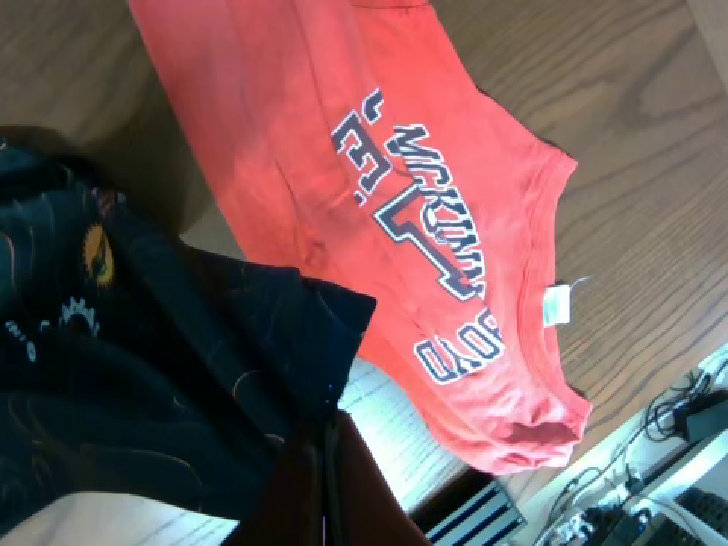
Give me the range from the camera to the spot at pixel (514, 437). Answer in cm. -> about 42.9 cm
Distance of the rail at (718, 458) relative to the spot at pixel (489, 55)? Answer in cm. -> about 168.5 cm
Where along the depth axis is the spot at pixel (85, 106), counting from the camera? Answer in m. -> about 0.306 m
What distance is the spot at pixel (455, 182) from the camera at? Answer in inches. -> about 14.9 in
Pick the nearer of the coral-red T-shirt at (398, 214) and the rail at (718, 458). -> the coral-red T-shirt
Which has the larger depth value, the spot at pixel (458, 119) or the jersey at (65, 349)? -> the spot at pixel (458, 119)
